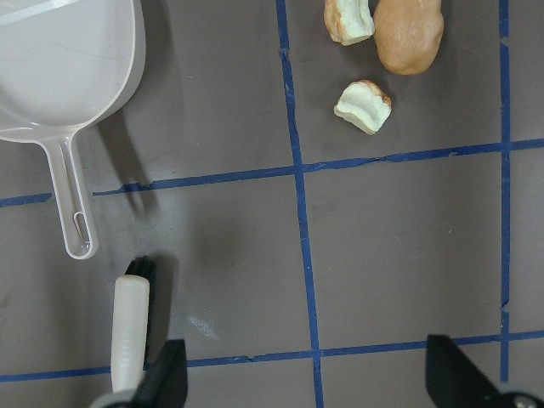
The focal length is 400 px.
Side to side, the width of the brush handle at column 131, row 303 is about 4 centimeters.
